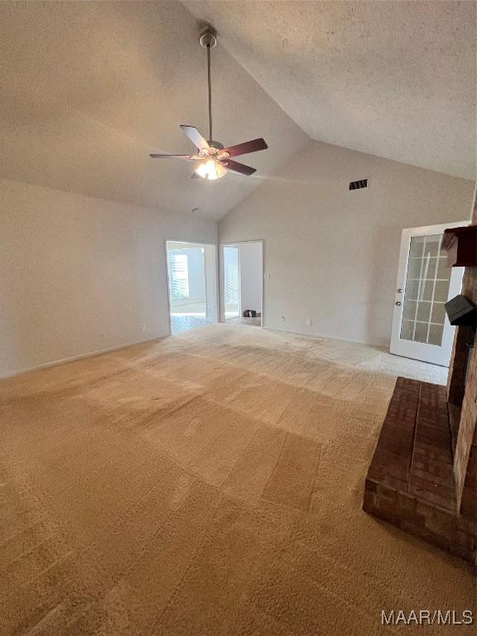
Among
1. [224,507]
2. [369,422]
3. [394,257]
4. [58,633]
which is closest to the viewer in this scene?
[58,633]

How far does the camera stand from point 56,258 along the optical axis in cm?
366

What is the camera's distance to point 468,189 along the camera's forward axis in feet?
11.1

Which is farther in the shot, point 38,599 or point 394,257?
point 394,257

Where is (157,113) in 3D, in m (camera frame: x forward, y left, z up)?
(2.88, 0.91, 2.31)

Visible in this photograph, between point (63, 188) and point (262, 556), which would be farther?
point (63, 188)

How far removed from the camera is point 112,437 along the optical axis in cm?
211

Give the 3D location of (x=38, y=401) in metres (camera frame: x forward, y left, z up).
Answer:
(2.71, 2.13, -0.89)

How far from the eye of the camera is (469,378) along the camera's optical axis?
1.46 m

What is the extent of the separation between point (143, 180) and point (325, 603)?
477cm

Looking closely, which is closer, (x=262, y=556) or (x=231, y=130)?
(x=262, y=556)

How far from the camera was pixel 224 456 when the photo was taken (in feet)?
6.20

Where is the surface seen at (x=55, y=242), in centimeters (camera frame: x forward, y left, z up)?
(363, 262, 108)

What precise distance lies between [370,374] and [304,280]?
7.62 ft

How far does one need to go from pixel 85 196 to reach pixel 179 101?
2060 mm

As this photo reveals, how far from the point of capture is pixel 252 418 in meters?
2.36

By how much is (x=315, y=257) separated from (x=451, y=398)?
3.32 meters

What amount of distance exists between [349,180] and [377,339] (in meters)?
2.75

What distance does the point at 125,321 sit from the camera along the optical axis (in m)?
4.60

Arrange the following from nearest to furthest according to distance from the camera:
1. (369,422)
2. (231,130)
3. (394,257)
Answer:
(369,422)
(231,130)
(394,257)

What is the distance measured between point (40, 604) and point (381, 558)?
5.02ft

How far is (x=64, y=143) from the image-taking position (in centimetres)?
294

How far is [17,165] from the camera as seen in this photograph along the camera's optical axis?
9.87 ft
